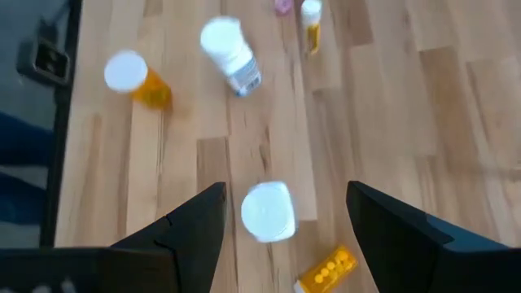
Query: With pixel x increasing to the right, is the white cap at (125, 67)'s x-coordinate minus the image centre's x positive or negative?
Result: negative
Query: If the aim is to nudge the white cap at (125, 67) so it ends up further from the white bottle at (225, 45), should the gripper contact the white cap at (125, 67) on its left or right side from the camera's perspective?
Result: right
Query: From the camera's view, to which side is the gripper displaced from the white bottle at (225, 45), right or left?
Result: right
